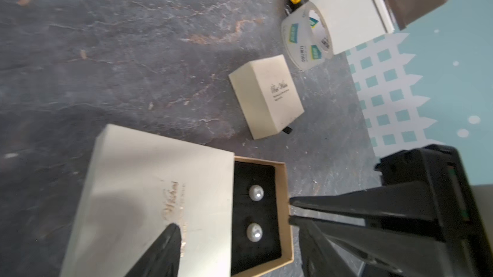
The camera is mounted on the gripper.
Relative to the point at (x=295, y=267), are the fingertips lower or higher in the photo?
higher
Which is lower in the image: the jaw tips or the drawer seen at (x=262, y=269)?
the drawer seen at (x=262, y=269)
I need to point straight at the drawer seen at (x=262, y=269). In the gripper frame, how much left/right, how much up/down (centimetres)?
1.9 centimetres to the right / 8.7 centimetres down
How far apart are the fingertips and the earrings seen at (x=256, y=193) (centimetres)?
8.9 centimetres
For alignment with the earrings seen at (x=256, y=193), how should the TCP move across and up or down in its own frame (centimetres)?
1.6 centimetres to the right / 4.8 centimetres down
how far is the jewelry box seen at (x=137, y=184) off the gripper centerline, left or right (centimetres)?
5.7 centimetres to the left
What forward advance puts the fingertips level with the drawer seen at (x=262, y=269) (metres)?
0.032 metres
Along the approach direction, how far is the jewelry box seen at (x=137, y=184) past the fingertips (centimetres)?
2.2 centimetres
